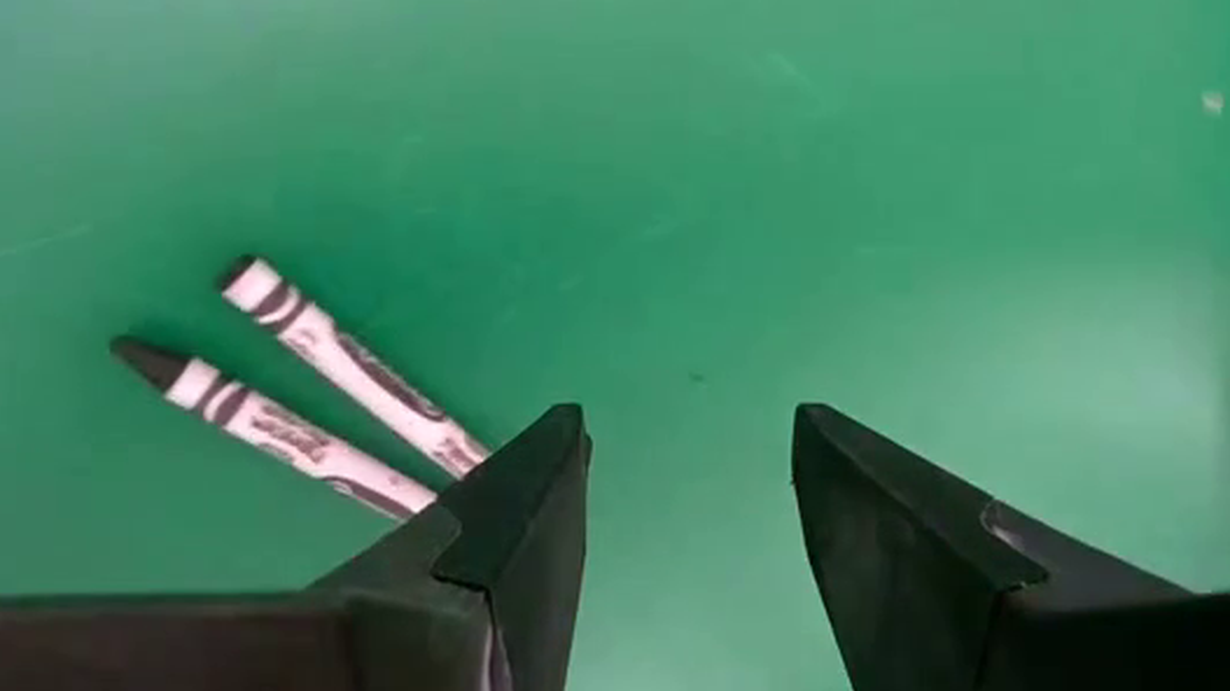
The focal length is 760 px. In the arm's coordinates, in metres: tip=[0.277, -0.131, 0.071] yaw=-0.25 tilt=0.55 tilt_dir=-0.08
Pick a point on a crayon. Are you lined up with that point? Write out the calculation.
Crayon: at (232, 407)
Going straight down, the gripper lands at: (509, 332)
Error right in the picture ≈ -0.055 m
Error up in the picture ≈ -0.006 m
Picture right, in the arm's axes = (cos(yaw), sin(yaw)) = (cos(-0.25), sin(-0.25)) = (0.969, -0.247)
Picture up, in the arm's axes = (-sin(yaw), cos(yaw)) = (0.247, 0.969)
Move = error right × picture right + error up × picture up = -0.055 × (0.969, -0.247) + (-0.006) × (0.247, 0.969) = (-0.055, 0.008) m
New position = tip + move = (0.277, -0.131) + (-0.055, 0.008) = (0.222, -0.123) m
Length of the move = √((-0.055)² + 0.008²) = 0.056 m
Lined up (within 0.02 m)? 0.056 ≥ 0.02, so no
